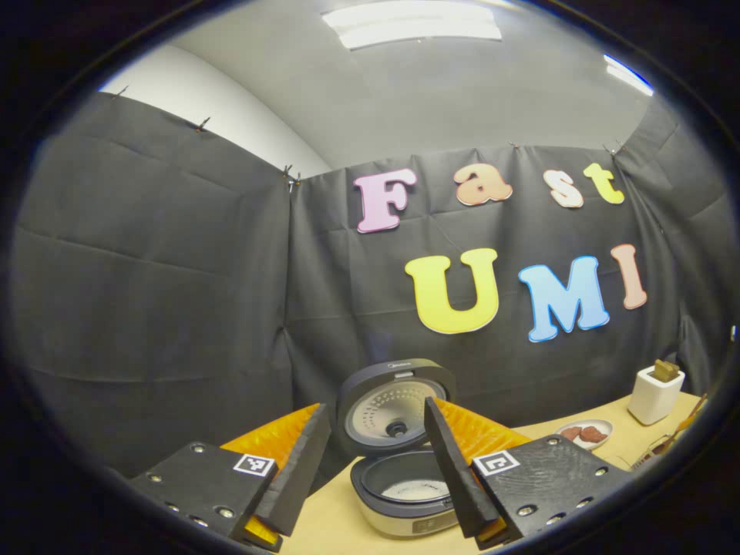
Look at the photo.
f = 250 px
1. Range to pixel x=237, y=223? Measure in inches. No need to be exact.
35 in
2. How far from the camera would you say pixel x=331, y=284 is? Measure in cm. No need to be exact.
102 cm
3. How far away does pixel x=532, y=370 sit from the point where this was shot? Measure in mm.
691 mm
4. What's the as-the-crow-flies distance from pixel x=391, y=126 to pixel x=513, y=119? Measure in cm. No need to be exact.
142 cm
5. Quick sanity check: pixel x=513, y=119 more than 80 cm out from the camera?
Yes
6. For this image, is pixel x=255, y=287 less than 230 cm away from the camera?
Yes
